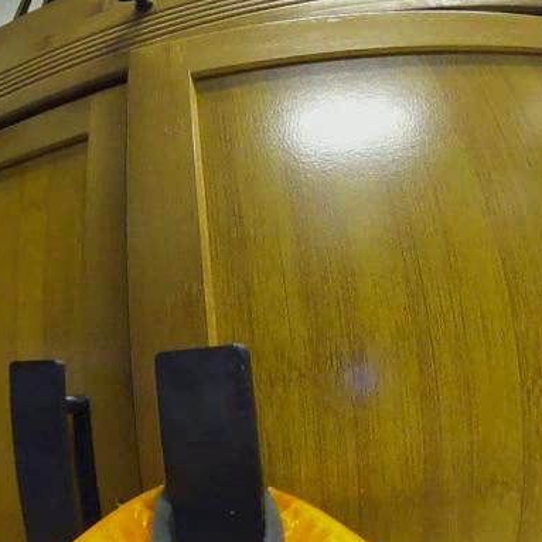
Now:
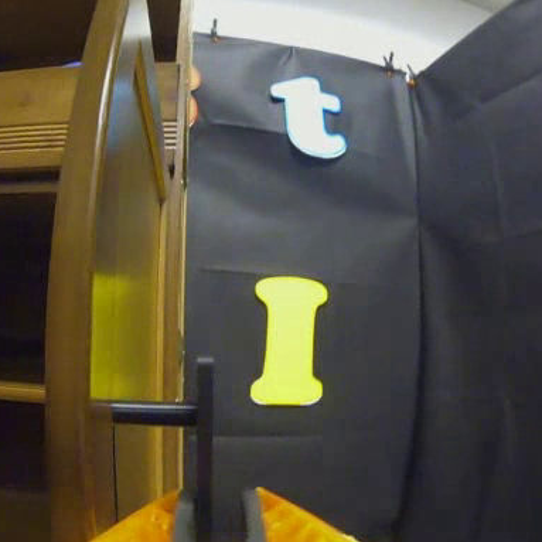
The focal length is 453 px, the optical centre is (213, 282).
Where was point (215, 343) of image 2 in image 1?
hidden
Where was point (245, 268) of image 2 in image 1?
hidden
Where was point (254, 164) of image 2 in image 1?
hidden
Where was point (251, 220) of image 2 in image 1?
hidden
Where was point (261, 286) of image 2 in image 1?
out of view
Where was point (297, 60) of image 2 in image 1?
hidden
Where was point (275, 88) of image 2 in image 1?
hidden
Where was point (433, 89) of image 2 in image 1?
out of view
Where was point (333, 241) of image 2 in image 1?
out of view
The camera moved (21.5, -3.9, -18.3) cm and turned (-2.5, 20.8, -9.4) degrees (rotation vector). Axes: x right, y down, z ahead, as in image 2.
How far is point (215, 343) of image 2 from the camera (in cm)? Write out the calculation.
Same point in image 1: hidden, so can't triangulate
Estimated depth ≈ 100.3 cm
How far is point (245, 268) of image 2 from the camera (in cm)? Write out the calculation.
Same point in image 1: hidden, so can't triangulate
Estimated depth ≈ 103.2 cm
